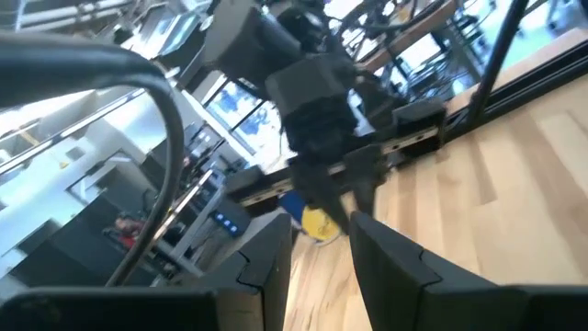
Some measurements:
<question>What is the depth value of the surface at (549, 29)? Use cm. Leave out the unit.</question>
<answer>218.8</answer>
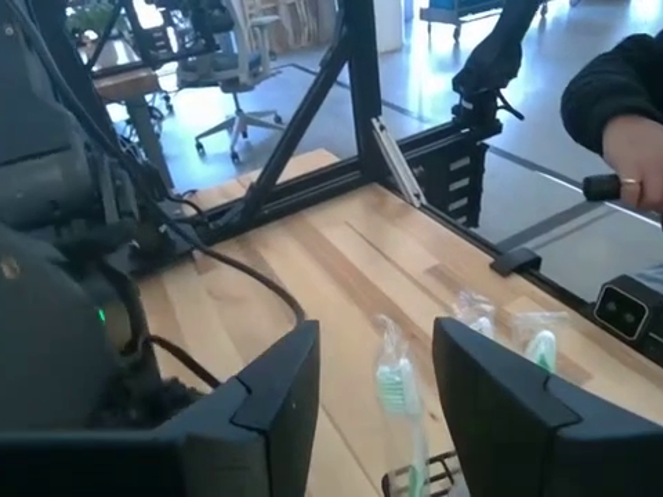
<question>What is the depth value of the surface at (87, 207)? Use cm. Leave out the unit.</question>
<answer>21.6</answer>
